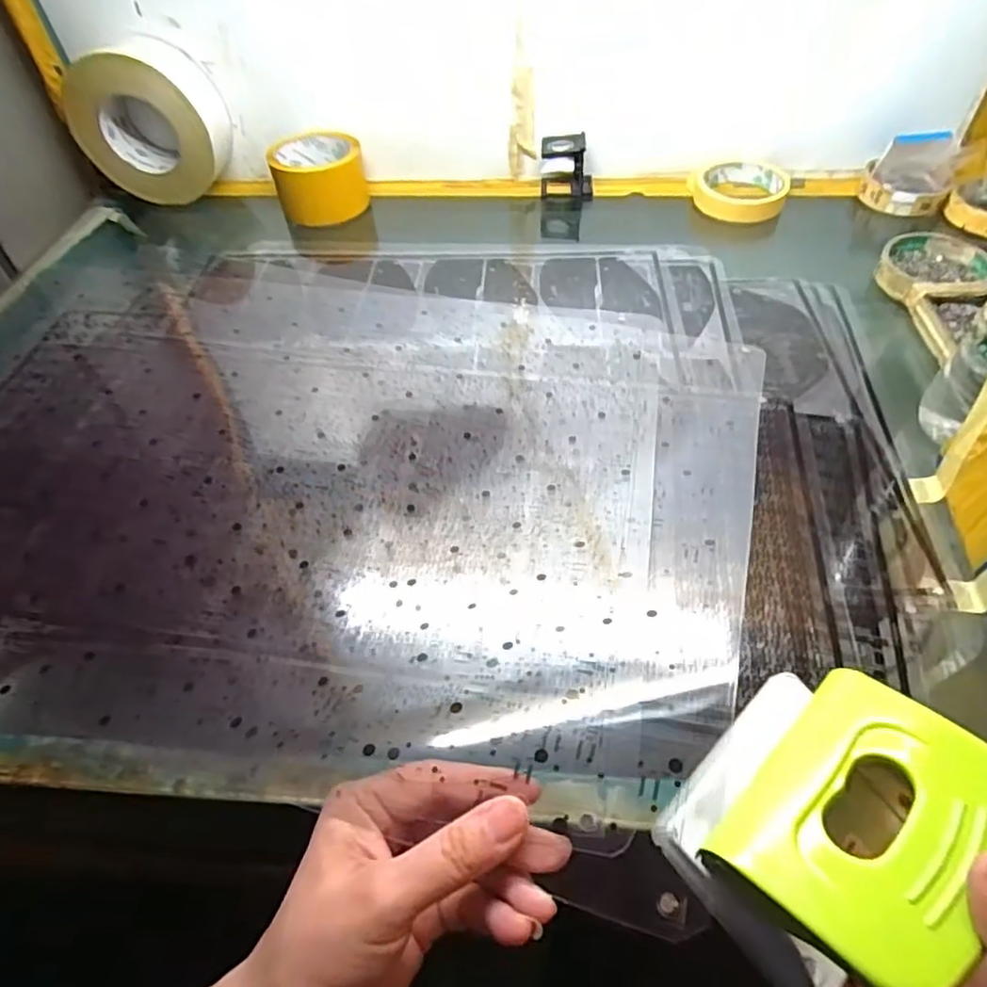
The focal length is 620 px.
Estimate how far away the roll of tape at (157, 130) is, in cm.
64.4
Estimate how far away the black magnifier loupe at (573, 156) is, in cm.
65.8
